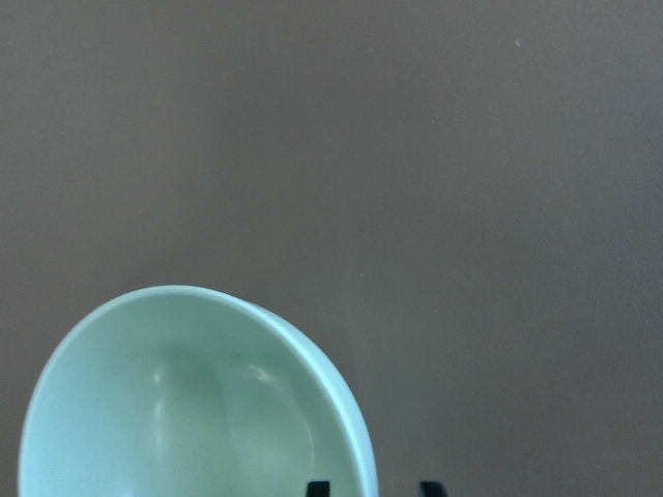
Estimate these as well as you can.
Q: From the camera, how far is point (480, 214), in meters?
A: approx. 0.184 meters
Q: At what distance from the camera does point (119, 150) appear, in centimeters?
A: approx. 24.1 centimeters
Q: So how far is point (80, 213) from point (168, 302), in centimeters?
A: approx. 11.6 centimeters
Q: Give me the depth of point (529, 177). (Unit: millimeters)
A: approx. 179 millimeters
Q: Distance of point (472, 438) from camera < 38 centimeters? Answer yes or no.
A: yes
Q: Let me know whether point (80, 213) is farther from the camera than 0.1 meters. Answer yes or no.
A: yes
